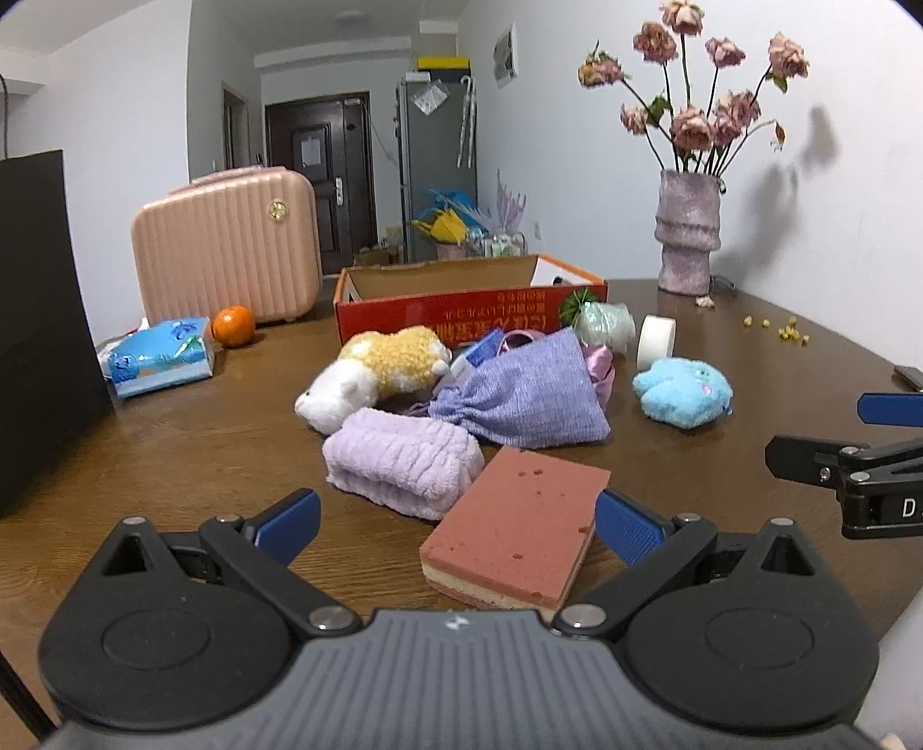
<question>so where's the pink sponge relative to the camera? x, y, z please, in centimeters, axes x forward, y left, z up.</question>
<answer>(20.6, -2.9, -6.8)</answer>
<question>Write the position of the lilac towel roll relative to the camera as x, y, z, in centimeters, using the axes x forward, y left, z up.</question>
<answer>(23.4, 3.2, -4.2)</answer>
